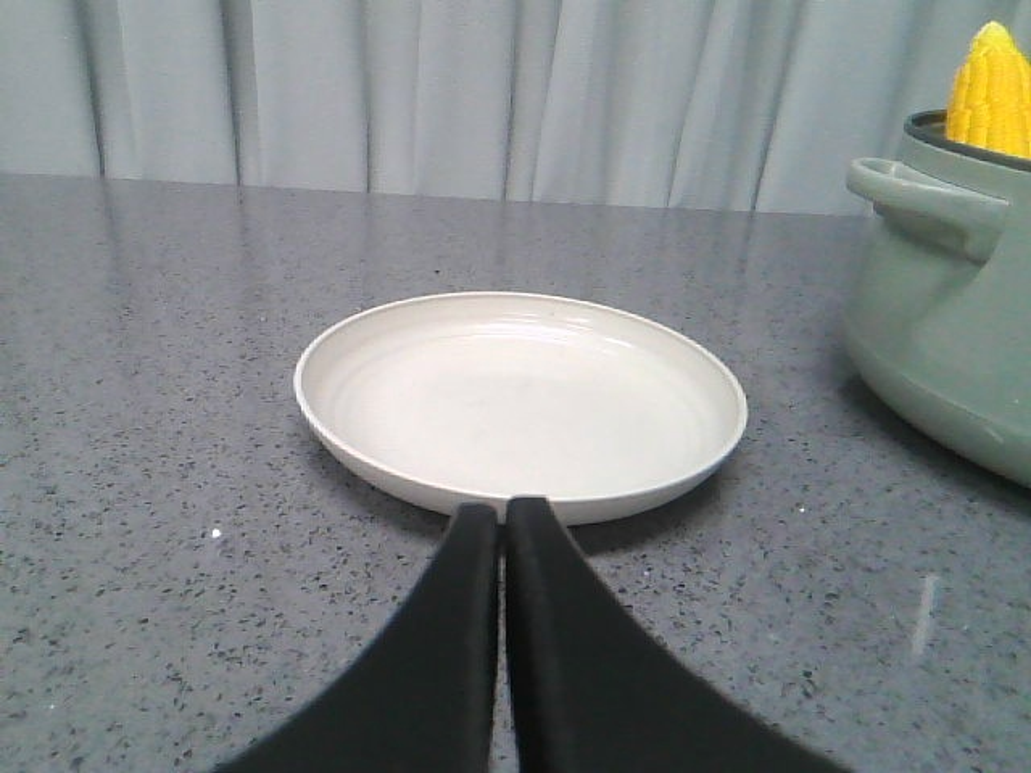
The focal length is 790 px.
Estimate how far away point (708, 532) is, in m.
0.304
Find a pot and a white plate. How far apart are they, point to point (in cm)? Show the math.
Pot: at (939, 305), depth ≈ 33.4 cm
White plate: at (492, 398), depth ≈ 37.7 cm
Difference in the image plane ≈ 19.1 cm
Depth difference = 37.7 − 33.4 = 4.3 cm
Distance = √(difference in the image plane² + depth difference²) = √(19.1² + 4.3²) = 19.6 cm
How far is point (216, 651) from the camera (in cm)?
23.9
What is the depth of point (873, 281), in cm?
37.8
